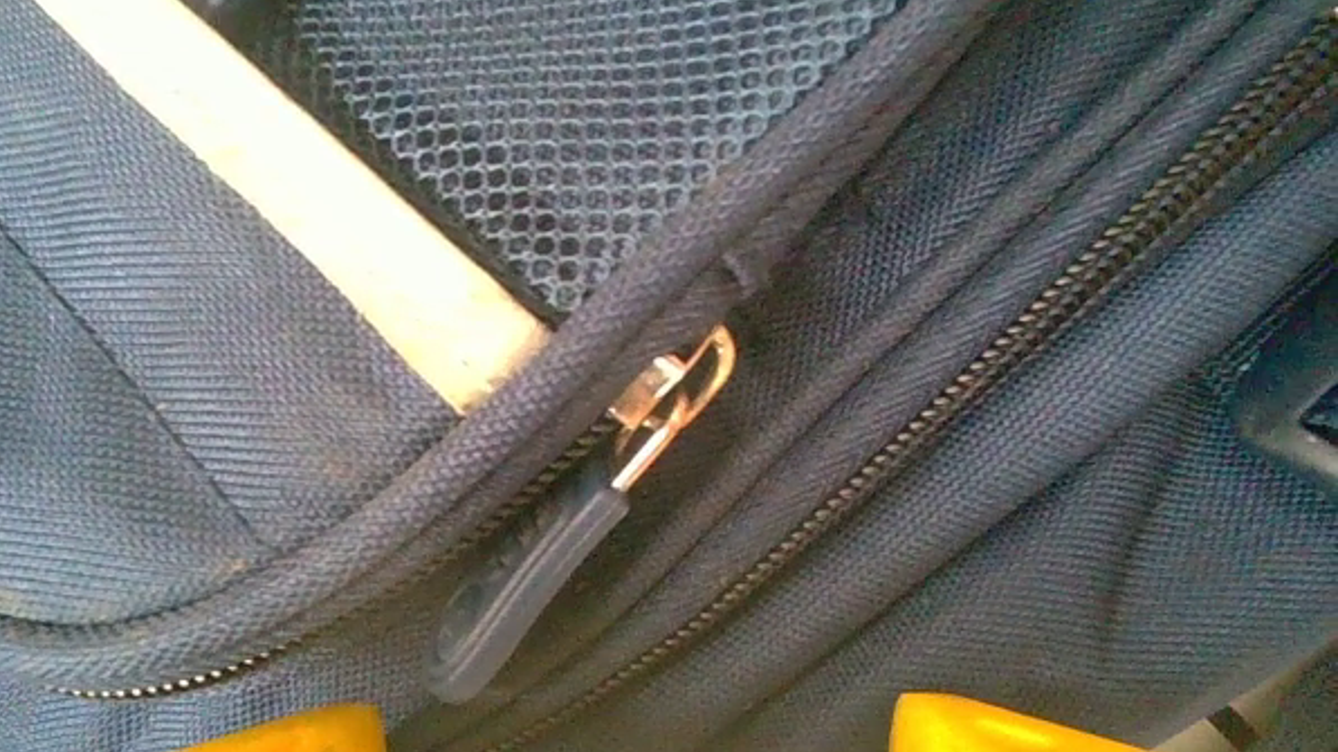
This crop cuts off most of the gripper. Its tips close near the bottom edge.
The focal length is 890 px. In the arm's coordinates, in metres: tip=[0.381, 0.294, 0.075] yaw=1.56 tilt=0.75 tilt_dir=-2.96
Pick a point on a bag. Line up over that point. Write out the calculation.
Bag: at (272, 432)
Going straight down, the gripper lands at: (643, 745)
Gap right in the picture ≈ -0.027 m
Gap up in the picture ≈ 0.029 m
Picture right, in the arm's axes = (cos(yaw), sin(yaw)) = (cos(1.56), sin(1.56)) = (0.011, 1.000)
Picture up, in the arm's axes = (-sin(yaw), cos(yaw)) = (-1.000, 0.011)
Move = gap right · picture right + gap up · picture up = -0.027 · (0.011, 1.000) + 0.029 · (-1.000, 0.011) = (-0.029, -0.027) m
Goal = tip + move = (0.381, 0.294) + (-0.029, -0.027) = (0.352, 0.267) m
Length of the move = √((-0.029)² + (-0.027)²) = 0.040 m
Lined up before moving (within 0.02 m)? 0.040 ≥ 0.02, so no
